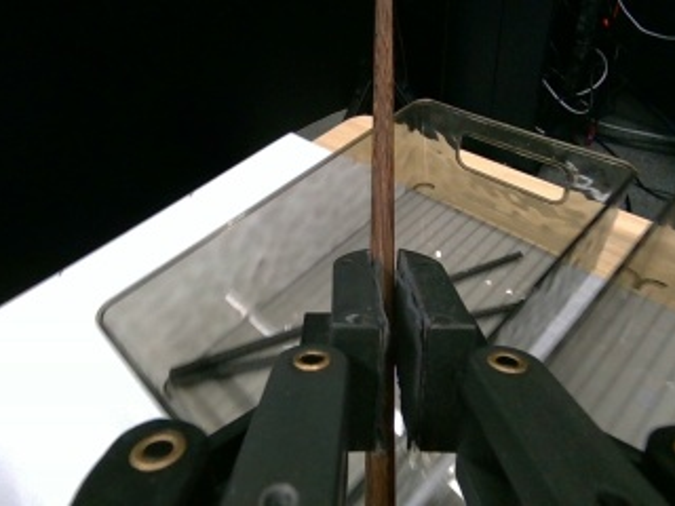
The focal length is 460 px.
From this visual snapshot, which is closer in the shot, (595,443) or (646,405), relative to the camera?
(595,443)

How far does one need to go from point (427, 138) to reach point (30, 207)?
735mm

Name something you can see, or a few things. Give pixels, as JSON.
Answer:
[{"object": "thin brown wooden chopstick", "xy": [380, 127]}]

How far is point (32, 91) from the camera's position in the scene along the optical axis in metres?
0.72

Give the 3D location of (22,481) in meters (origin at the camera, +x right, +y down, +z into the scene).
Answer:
(-0.173, 0.125, 0.249)

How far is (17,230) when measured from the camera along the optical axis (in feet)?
2.56

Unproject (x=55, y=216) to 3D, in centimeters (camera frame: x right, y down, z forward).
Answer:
(-50.7, -6.6, 82.0)

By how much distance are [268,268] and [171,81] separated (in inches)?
29.55

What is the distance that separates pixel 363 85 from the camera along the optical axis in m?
1.34

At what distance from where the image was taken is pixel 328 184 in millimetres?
307

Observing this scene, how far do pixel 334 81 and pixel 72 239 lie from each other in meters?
0.80

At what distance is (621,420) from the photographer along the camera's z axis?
229 millimetres

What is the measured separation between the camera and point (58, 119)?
76.3 centimetres

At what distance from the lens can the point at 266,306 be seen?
31.1 centimetres

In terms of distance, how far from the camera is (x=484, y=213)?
1.147 feet

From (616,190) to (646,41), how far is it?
140.2cm

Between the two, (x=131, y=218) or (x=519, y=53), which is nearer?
(x=131, y=218)

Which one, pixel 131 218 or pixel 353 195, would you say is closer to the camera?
pixel 353 195
